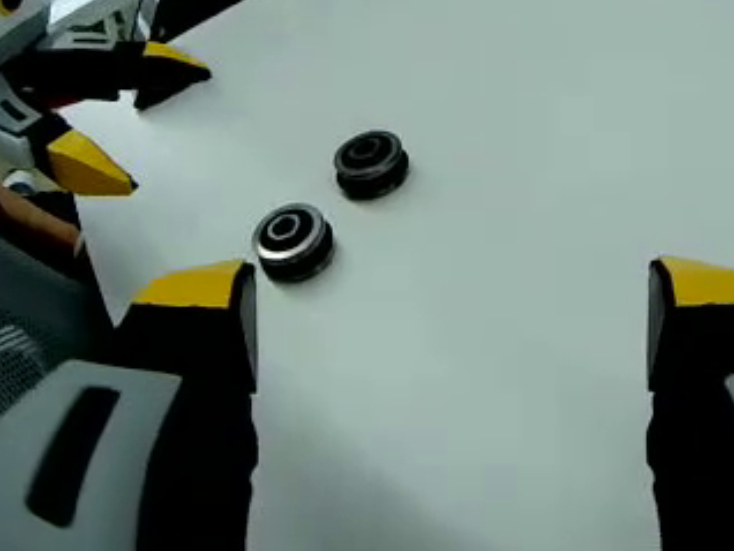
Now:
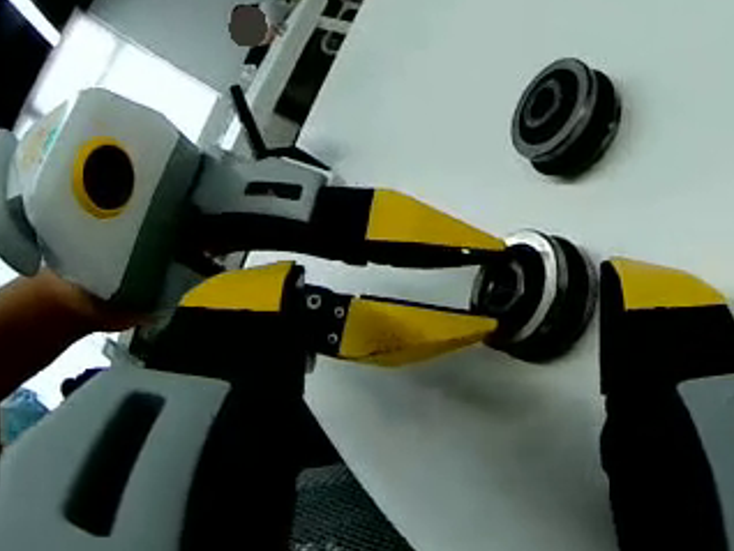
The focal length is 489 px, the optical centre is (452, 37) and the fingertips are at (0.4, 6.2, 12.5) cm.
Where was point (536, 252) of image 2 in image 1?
[312, 222]
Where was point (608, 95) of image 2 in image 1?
[401, 168]
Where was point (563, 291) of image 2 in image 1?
[311, 248]
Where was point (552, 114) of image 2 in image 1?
[366, 157]
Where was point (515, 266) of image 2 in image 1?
[296, 219]
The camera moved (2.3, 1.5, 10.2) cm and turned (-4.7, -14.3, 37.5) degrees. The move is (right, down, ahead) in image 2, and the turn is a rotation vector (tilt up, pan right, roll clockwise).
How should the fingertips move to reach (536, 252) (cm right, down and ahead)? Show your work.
Same point in image 1: (312, 222)
Lens distortion: too large to triangulate
Depth ≈ 14.0 cm
Right of the camera ≈ 2.6 cm
Down from the camera ≈ 6.7 cm
Offset = (right, down, depth) - fingertips = (2.6, 6.7, 14.0) - (0.4, 6.2, 12.5) = (2.2, 0.5, 1.5) cm
If I closed now, would that point be between the fingertips? maybe
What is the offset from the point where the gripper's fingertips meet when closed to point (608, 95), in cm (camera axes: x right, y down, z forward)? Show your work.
Same point in image 1: (401, 168)
Lens distortion: too large to triangulate
Depth ≈ 16.7 cm
Right of the camera ≈ 5.5 cm
Down from the camera ≈ 2.1 cm
Offset = (right, down, depth) - fingertips = (5.5, 2.1, 16.7) - (0.4, 6.2, 12.5) = (5.1, -4.1, 4.2) cm
If I closed now, would that point be between the fingertips? no
